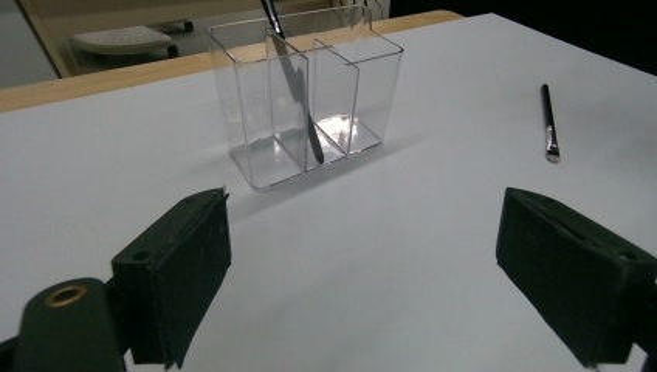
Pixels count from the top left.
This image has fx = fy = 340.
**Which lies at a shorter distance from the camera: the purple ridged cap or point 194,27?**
not in this picture

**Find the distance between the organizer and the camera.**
22.3 centimeters

